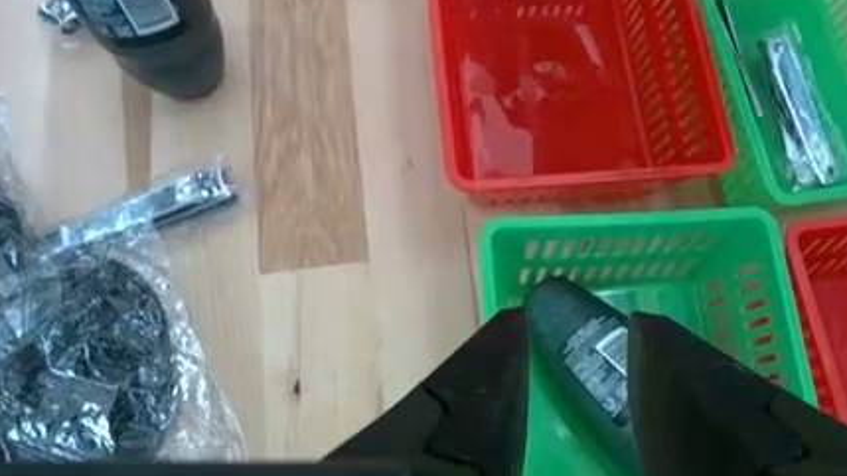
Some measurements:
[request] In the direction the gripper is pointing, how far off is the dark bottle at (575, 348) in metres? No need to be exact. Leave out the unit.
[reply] 0.12
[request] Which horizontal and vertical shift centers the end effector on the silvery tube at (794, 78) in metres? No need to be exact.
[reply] 0.13 right and 0.01 up
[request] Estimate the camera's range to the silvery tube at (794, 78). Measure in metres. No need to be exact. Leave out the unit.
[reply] 0.32
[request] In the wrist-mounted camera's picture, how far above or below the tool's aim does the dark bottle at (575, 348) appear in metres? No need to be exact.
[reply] 0.08 down
